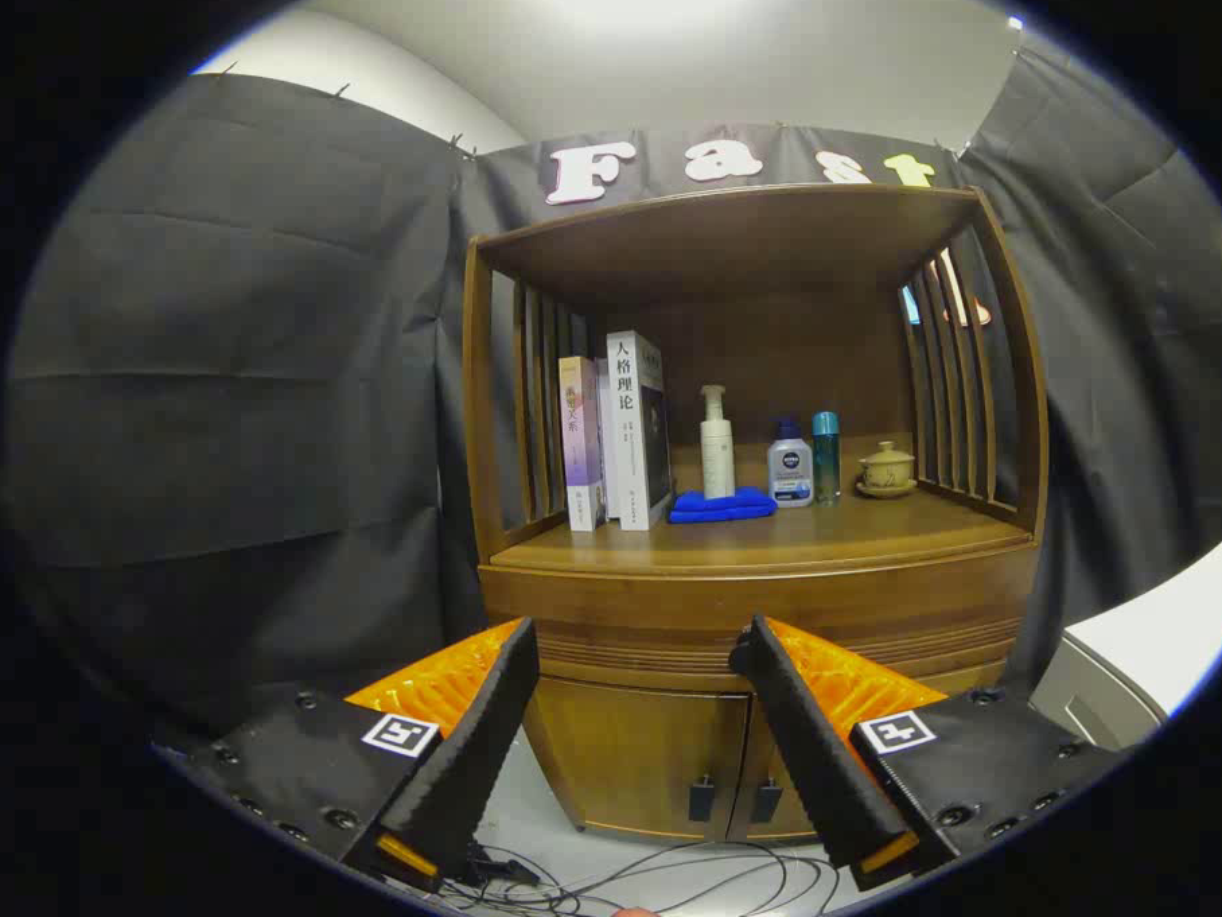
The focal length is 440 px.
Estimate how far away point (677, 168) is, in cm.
104.9
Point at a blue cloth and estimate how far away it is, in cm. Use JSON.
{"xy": [750, 504], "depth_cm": 53.3}
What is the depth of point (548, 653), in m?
0.392
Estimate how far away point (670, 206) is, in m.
0.376
